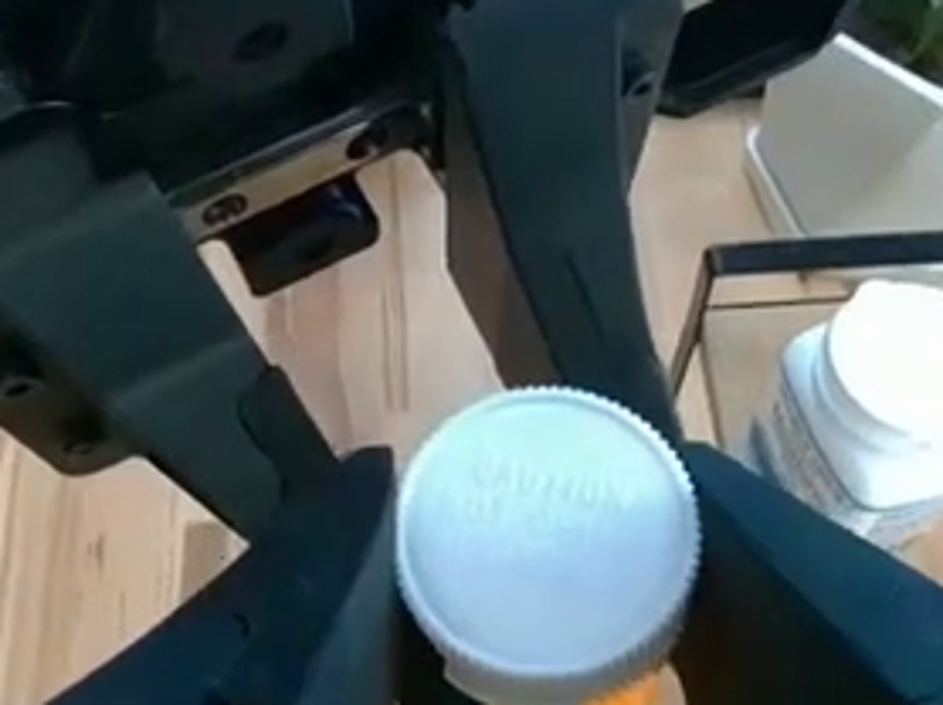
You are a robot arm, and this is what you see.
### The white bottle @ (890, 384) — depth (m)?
Its depth is about 0.247 m.

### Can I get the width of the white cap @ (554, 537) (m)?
Maybe 0.026 m.

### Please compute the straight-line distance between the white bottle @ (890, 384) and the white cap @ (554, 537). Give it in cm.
The distance is about 18.0 cm.

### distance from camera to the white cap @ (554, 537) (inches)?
Roughly 3.7 in from the viewpoint.

